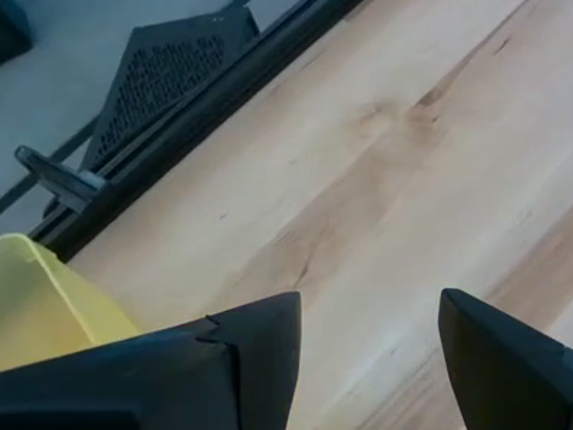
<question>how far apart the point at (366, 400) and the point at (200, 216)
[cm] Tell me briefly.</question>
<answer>Roughly 14.5 cm in a straight line.</answer>
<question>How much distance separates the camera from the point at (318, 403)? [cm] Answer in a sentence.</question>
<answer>The point at (318, 403) sits about 20.4 cm away.</answer>
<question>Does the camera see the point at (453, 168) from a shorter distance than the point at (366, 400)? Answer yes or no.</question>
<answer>no</answer>
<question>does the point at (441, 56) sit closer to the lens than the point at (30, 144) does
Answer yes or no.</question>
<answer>yes</answer>
